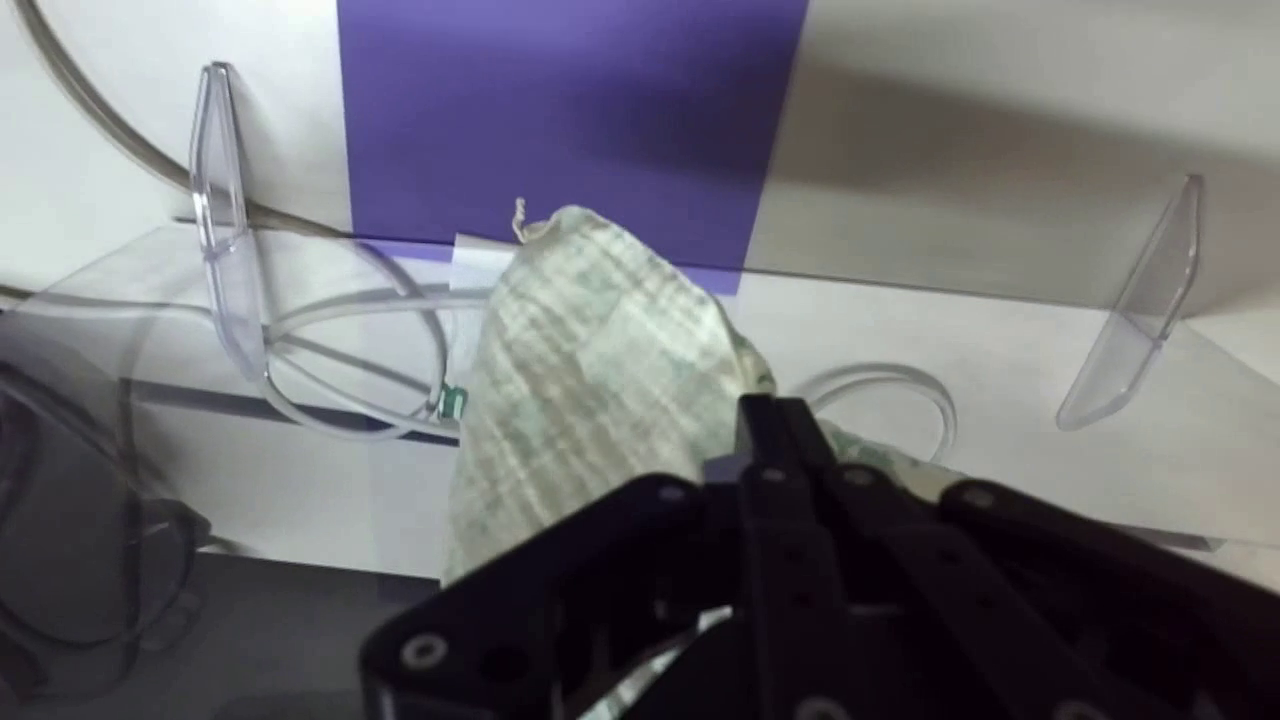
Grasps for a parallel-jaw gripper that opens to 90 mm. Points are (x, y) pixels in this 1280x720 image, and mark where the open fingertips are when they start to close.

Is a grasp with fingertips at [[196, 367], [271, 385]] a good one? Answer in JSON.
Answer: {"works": false, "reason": "off_balance"}

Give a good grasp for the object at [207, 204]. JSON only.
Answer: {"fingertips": [[195, 260], [279, 283]]}

